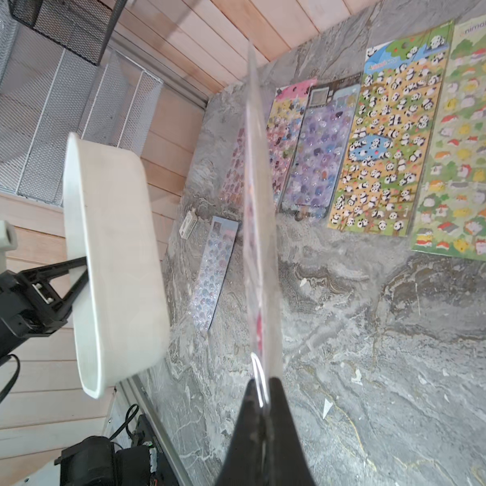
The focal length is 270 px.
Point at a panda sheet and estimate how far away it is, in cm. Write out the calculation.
Pixel: (372, 205)
Opposite edges: (366, 232), (411, 36)
Span in pixels = sqrt((411 - 366)^2 + (232 - 36)^2) = 201 px
Actual span: about 22.4 cm
Distance from the camera = focal length * actual span / span in pixels = 270 * 22.4 / 201 = 30.1 cm
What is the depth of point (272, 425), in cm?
7.1
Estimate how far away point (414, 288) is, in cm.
25.7
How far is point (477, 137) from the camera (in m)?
0.246
